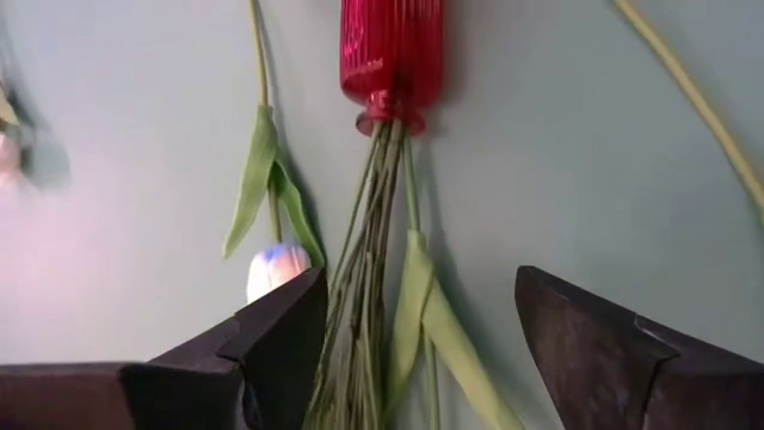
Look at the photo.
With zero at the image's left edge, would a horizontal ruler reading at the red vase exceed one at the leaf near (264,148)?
yes
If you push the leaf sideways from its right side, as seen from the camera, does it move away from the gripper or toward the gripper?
away from the gripper
